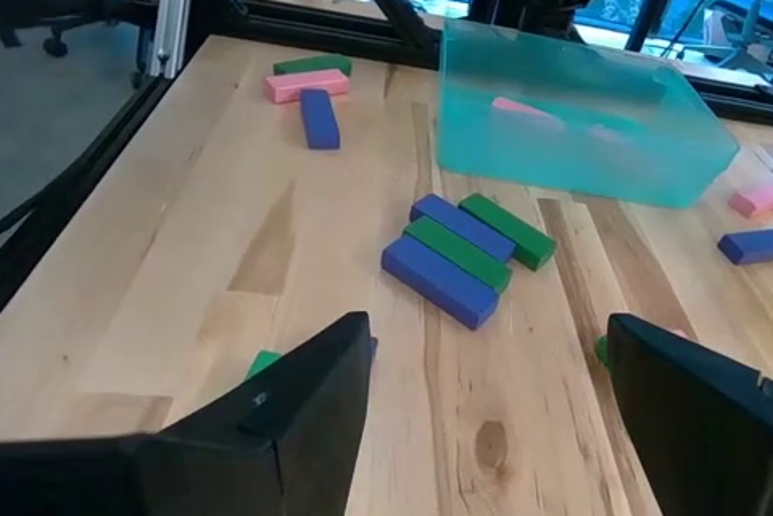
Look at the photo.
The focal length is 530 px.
(1) If a push sent the pink block near column 284, row 84 sliding away from the blue block near column 451, row 289, which direction would it head from the camera's viewpoint, left or right?
Solution: left
(2) If I tell someone to run a cable straight from the camera to one object, which needs more cable, the blue block near column 451, row 289 or the pink block near column 284, row 84?
Solution: the pink block
(3) With col = int(2 * x / width), which index would the green block near column 533, row 245 get, column 1 or column 0?
Solution: column 1
(4) Putting the green block near column 533, row 245 into the spot the pink block near column 284, row 84 currently occupies means moving it which way in the image, left or right?
Solution: left
(5) If you cropped rows off the bottom of the photo one at a time, which of the pink block near column 284, row 84 or the green block near column 533, row 245 would disappear first?
Solution: the green block
